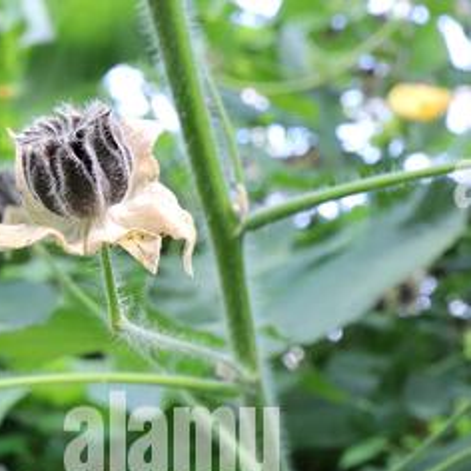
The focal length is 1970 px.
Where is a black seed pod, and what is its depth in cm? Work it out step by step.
Location: (76, 160)
Edge pixels: (40, 118), (112, 204)
Apparent size = sqrt((112 - 40)^2 + (204 - 118)^2) = 112 px
Real size ≈ 1.7 cm
Distance from the camera = focal length * real size / apparent size = 1970 * 1.7 / 112 = 29.9 cm
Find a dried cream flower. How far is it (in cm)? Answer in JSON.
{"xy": [88, 190], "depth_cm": 30.5}
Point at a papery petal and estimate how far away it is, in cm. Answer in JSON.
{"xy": [8, 238], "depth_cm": 30.8}
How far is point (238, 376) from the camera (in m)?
0.363
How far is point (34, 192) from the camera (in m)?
0.308
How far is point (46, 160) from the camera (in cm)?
30.4
